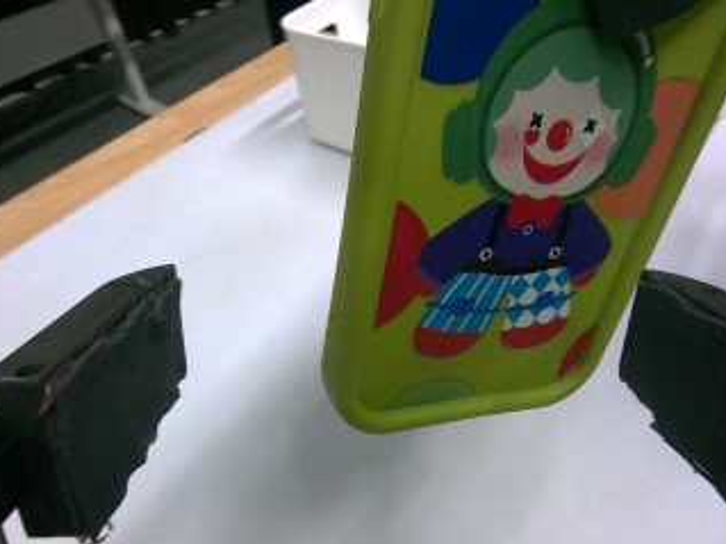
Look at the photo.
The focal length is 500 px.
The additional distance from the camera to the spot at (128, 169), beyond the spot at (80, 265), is 110mm.
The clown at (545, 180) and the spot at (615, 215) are 23mm apart.
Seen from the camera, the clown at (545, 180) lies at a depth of 100mm.
